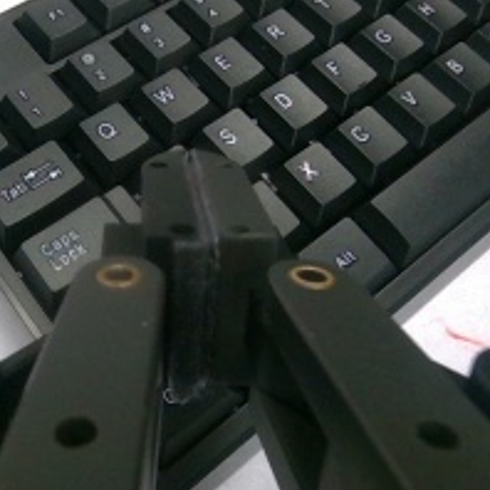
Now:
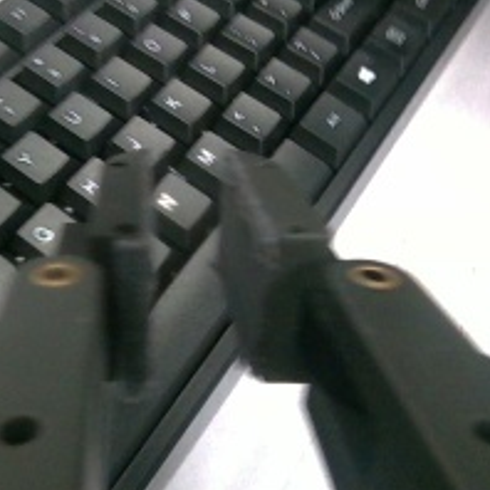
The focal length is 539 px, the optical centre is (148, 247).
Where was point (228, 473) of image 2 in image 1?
out of view
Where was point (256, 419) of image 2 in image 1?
out of view
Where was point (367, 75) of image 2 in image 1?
out of view
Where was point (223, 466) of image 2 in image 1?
out of view
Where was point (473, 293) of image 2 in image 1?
out of view
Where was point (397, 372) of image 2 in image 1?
on the gripper
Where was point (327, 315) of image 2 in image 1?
on the gripper
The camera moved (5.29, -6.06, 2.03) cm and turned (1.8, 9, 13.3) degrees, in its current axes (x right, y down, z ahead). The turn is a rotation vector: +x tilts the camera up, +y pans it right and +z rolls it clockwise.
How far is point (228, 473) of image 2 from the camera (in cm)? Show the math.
Same point in image 1: out of view, so can't triangulate
Depth by eye ~ 13.1 cm
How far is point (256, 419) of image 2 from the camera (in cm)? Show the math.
Same point in image 1: out of view, so can't triangulate
Depth by eye ~ 13.8 cm
